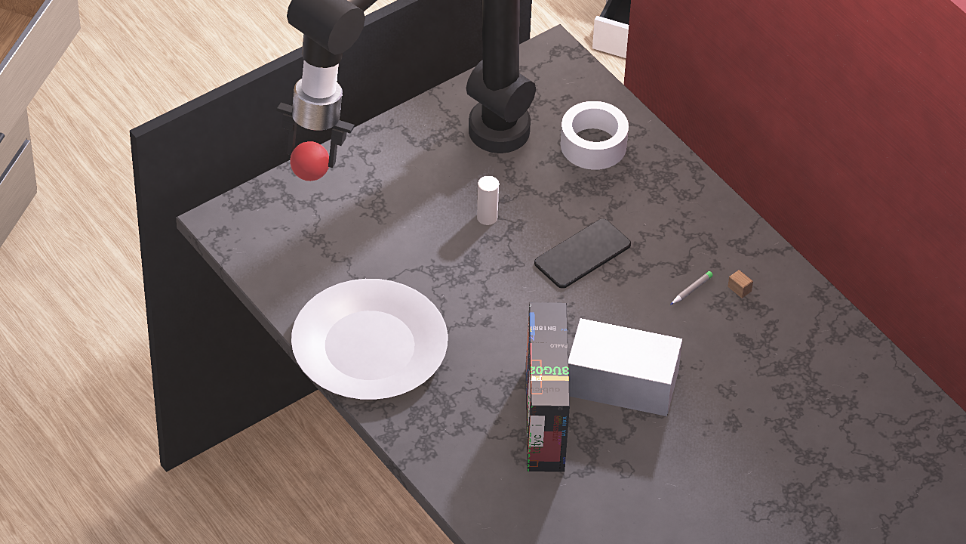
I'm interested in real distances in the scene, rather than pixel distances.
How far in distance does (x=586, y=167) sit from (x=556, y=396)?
0.626 m

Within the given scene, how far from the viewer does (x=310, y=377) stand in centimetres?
454.8

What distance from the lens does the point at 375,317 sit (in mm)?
4651

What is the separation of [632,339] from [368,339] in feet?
1.359

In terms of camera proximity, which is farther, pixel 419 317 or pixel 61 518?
pixel 61 518

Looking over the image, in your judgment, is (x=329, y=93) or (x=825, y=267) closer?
(x=329, y=93)

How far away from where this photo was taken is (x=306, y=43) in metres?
4.343

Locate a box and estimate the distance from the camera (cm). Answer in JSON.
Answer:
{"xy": [547, 387], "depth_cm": 437.0}

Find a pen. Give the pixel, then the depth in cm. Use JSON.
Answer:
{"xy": [693, 287], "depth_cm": 470.1}

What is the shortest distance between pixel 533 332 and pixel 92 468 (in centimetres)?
128.1

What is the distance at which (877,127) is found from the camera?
473.0 cm

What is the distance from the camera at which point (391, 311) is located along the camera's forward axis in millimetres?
4658

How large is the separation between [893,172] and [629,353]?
56.4 cm

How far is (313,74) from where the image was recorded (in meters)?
4.370

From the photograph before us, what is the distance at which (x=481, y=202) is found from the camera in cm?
475.2

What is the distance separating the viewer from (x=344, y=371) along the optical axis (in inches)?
180.29

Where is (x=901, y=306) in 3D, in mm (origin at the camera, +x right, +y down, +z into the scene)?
(690, 57, 4911)

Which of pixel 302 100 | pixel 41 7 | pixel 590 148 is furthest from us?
pixel 41 7

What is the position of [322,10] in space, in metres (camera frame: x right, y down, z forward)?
(-0.231, -0.377, 4.293)
